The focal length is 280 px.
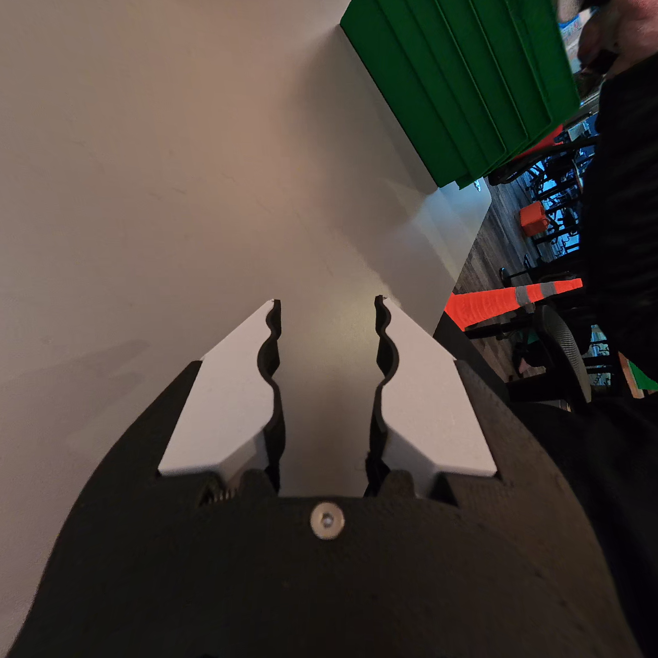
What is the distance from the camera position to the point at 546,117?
346 millimetres

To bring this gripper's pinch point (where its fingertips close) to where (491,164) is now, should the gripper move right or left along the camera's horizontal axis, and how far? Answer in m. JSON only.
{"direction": "right", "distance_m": 0.237}

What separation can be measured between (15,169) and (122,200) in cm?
4.0

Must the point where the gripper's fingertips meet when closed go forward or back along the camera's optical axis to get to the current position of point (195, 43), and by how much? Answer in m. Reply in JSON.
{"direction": "forward", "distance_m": 0.061}

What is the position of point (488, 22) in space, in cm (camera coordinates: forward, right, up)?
(31.5, 18.2, 35.0)

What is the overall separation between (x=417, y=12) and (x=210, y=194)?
1.234 ft

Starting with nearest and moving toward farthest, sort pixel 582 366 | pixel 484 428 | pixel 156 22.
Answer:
pixel 484 428 < pixel 156 22 < pixel 582 366

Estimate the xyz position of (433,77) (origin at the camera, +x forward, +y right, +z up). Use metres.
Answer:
(0.370, 0.139, 0.337)

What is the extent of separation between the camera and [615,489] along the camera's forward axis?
0.26 meters

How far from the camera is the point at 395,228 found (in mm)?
349

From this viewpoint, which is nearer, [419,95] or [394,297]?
[394,297]

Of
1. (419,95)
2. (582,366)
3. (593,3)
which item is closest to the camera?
(593,3)

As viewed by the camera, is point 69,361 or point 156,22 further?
point 156,22

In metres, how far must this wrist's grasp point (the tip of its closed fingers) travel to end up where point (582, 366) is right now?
0.53

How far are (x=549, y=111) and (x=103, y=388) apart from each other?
1.712ft

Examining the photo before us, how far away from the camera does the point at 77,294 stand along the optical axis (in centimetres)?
13.4

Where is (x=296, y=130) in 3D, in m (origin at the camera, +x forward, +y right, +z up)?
(0.267, -0.031, 0.192)

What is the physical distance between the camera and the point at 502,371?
2365 millimetres

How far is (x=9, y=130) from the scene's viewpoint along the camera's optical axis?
0.429 ft

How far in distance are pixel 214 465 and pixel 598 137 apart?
1.711 ft

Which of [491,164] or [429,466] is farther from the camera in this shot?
[491,164]

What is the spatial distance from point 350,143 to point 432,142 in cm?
17.9

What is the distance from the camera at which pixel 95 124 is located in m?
0.15

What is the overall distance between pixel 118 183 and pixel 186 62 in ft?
0.41

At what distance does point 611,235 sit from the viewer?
35.2cm

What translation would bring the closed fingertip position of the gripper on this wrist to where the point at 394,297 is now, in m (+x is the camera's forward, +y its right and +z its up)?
(0.159, 0.074, 0.020)

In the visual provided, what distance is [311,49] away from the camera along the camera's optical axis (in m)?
0.32
